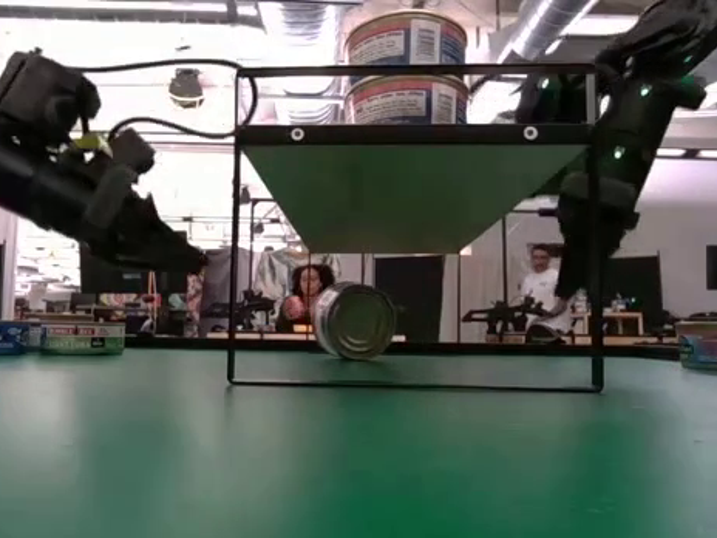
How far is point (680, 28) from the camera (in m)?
0.430
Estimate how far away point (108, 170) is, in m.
0.370
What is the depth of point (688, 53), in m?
0.435
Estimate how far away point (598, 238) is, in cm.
44.5
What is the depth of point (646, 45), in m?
0.441
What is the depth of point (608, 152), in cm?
45.6
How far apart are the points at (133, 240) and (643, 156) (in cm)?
44.8
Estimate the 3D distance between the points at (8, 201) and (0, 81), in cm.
10.7
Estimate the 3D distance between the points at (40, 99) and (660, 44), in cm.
53.0
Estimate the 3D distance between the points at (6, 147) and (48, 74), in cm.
7.1
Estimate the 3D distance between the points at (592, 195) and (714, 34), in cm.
19.7
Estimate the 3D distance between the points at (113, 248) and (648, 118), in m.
0.499
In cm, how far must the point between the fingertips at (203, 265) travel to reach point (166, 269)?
3.8
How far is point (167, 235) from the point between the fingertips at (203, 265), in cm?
5.1
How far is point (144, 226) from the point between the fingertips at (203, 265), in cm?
6.7
